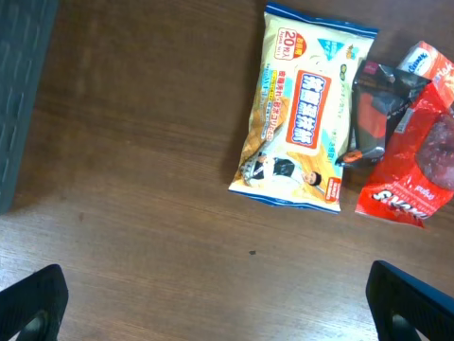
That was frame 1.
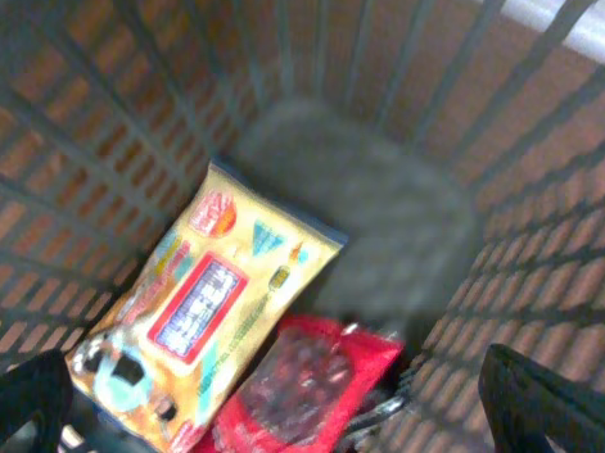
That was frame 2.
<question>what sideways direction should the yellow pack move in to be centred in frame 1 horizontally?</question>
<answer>left</answer>
